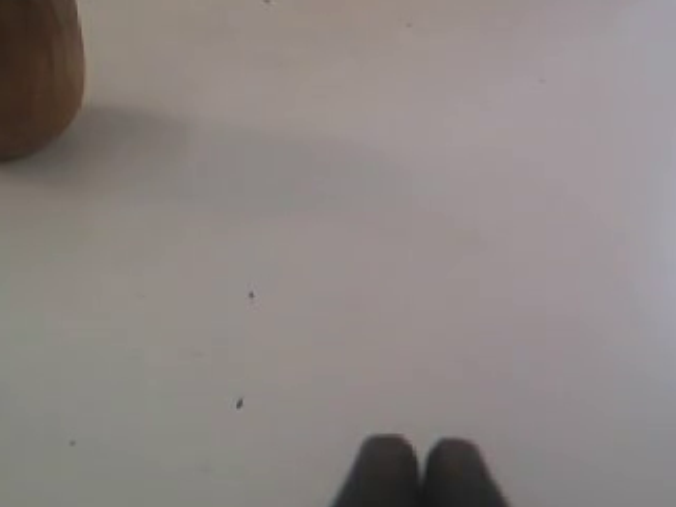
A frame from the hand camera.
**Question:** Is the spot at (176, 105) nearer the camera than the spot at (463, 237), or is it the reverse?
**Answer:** the spot at (463, 237)

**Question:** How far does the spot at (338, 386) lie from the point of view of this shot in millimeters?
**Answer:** 358 mm

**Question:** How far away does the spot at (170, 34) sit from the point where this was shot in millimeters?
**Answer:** 576 mm

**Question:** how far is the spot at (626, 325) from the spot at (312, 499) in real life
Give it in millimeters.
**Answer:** 154 mm

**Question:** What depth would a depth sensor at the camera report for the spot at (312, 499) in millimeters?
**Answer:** 316 mm

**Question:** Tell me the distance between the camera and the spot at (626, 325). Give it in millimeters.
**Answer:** 398 mm

